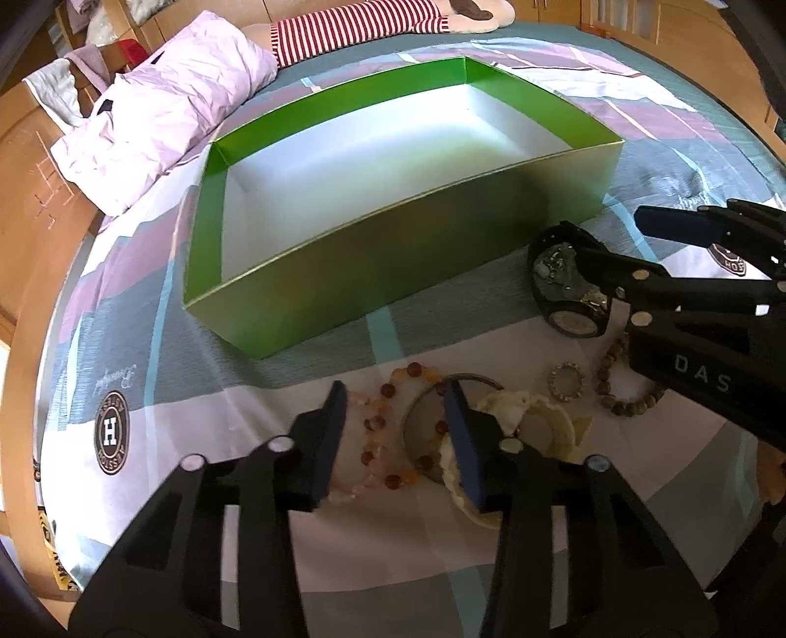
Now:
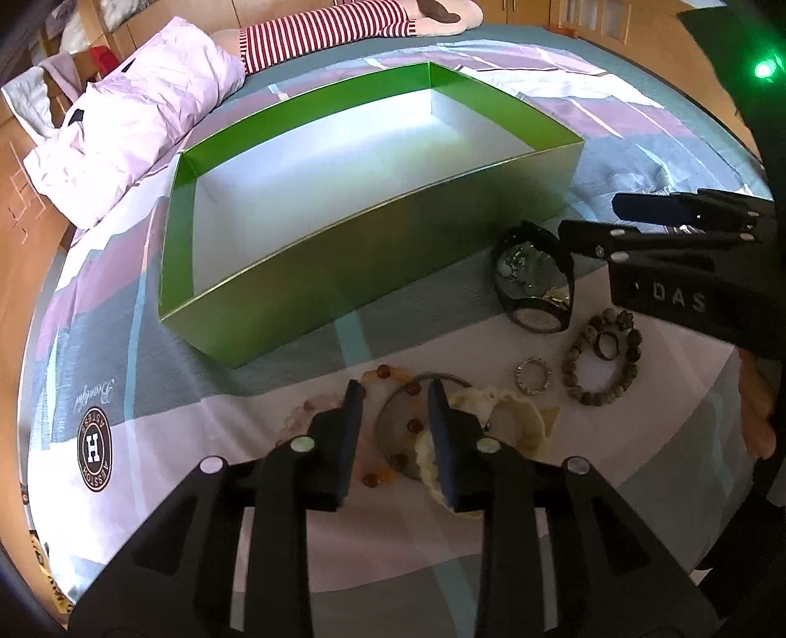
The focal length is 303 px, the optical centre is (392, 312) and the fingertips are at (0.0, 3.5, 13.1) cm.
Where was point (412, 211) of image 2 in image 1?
[448, 206]
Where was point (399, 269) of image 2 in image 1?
[435, 265]
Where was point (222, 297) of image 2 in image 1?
[248, 286]
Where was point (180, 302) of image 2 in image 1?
[204, 290]
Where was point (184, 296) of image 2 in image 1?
[209, 285]
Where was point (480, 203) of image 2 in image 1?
[516, 201]
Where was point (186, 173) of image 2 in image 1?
[217, 163]
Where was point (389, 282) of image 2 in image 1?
[424, 278]
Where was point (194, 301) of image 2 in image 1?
[219, 289]
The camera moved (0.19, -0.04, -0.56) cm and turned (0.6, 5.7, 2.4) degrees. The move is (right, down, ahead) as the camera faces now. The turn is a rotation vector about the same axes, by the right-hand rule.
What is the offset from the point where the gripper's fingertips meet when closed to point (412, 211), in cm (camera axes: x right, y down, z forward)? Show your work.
Match in image 1: (448, 206)
Lens distortion: small
Corrected for the turn = (448, 206) rotated by (-0.6, -5.7, -2.4) degrees = (413, 209)
Parallax in y = 209 - 211 = -2 px, too small to triangulate
Depth ≈ 13.7 cm
Right of the camera = (x - centre x) * depth / focal length = (412 - 392) * 13.7 / 303 = 0.9 cm
Down from the camera = (y - centre y) * depth / focal length = (211 - 312) * 13.7 / 303 = -4.6 cm
Offset = (right, down, depth) - fingertips = (0.9, -4.6, 13.7) - (0.0, 3.5, 13.1) = (0.9, -8.1, 0.6) cm
If I closed now, would that point be between the fingertips? no
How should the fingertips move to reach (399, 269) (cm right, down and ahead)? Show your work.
Match in image 1: (435, 265)
Lens distortion: small
Corrected for the turn = (435, 265) rotated by (-0.6, -5.7, -2.4) degrees = (403, 268)
Parallax in x = 403 - 399 = 4 px, too small to triangulate
Depth ≈ 17.1 cm
Right of the camera = (x - centre x) * depth / focal length = (399 - 392) * 17.1 / 303 = 0.4 cm
Down from the camera = (y - centre y) * depth / focal length = (269 - 312) * 17.1 / 303 = -2.4 cm
Offset = (right, down, depth) - fingertips = (0.4, -2.4, 17.1) - (0.0, 3.5, 13.1) = (0.4, -5.9, 4.0) cm
If I closed now, would that point be between the fingertips? no
